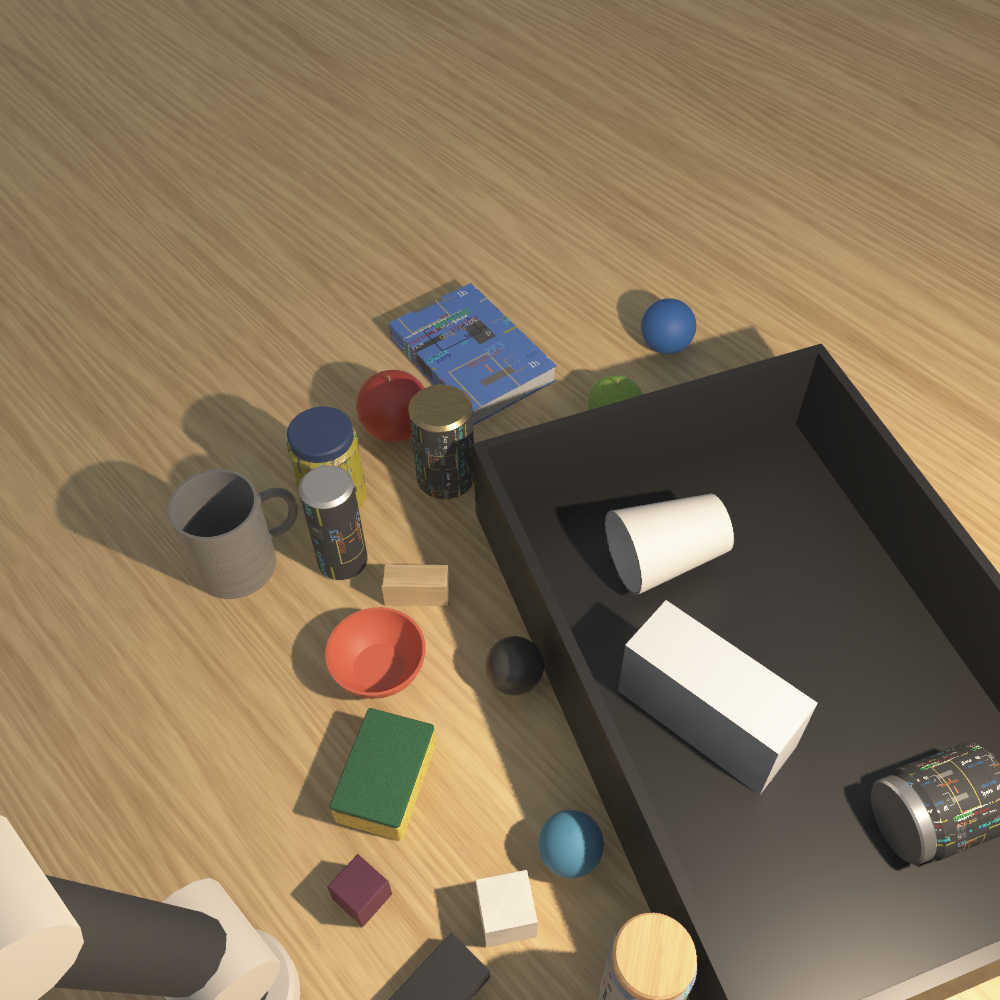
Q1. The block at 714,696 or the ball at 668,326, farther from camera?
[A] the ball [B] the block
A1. A

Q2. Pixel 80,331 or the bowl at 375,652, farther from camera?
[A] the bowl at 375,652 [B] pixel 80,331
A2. B

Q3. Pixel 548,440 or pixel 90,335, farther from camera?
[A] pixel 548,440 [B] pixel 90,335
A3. B

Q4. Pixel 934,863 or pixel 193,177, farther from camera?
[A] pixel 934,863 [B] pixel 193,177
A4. B

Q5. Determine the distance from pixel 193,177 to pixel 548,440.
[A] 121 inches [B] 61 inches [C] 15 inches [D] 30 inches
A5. D

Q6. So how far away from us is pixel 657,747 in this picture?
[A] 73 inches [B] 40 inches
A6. B

